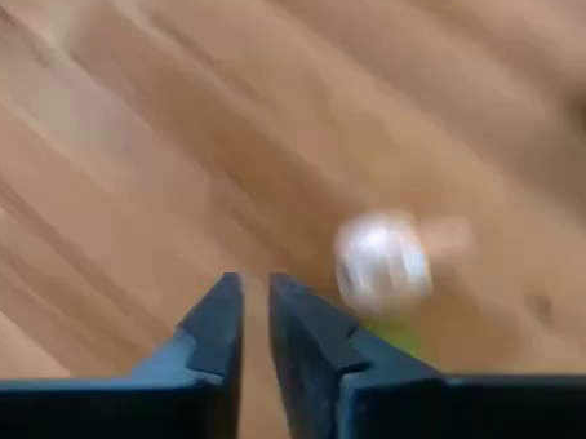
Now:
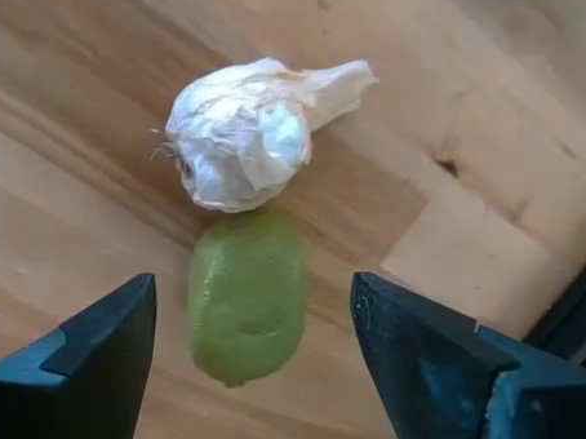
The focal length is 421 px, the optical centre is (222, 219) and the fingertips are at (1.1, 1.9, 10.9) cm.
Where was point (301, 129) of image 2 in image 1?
[423, 260]
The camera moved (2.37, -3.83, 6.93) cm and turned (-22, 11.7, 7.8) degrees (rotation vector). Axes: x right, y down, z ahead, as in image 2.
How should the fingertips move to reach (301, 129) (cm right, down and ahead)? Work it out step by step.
Match in image 1: (423, 260)
Lens distortion: small
Corrected for the turn = (423, 260) rotated by (22, -11.7, -7.8) degrees = (324, 76)
Shift in y = 76 - 129 = -53 px
Pixels from centre = 76 - 219 = -143 px
Depth = (focal length * move down - pixels from centre * move ahead) / shift = (421 * (-3.83) - (-143) * 6.93) / (-53) = (-1612.43 - (-990.99)) / (-53) = -621.44 / (-53) = 11.7 cm
Right of the camera = (x - centre x) * depth / focal length = (301 - 222) * 11.7 / 421 = 2.2 cm
Down from the camera = (y - centre y) * depth / focal length = (129 - 219) * 11.7 / 421 = -2.5 cm
Offset = (right, down, depth) - fingertips = (2.2, -2.5, 11.7) - (1.1, 1.9, 10.9) = (1.1, -4.4, 0.8) cm
Between the fingers? no
